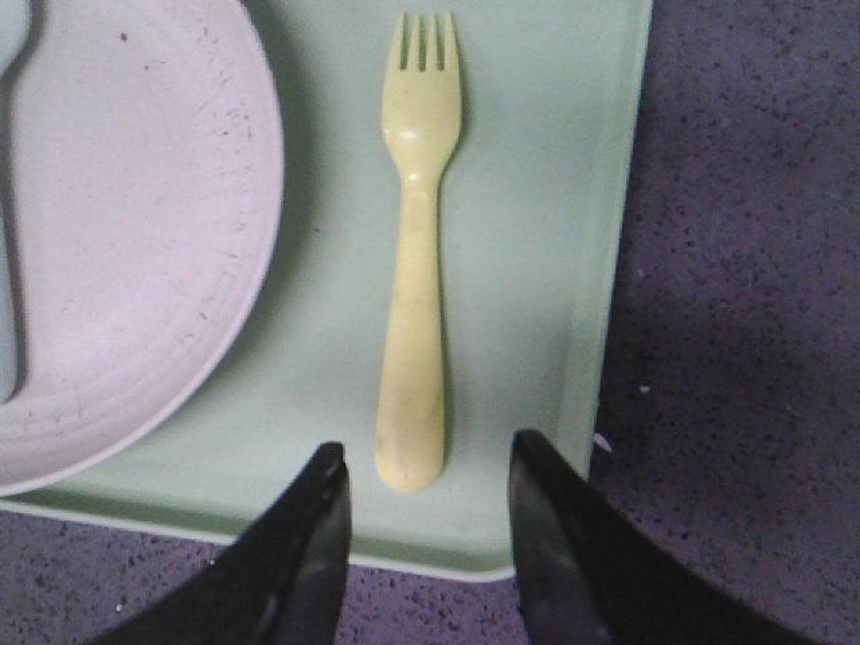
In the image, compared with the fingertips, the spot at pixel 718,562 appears lower.
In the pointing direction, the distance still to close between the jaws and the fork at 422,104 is 13.0 cm.
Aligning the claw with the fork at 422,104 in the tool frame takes 0.5 cm left and 5.7 cm up.
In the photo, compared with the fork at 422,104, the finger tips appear lower.
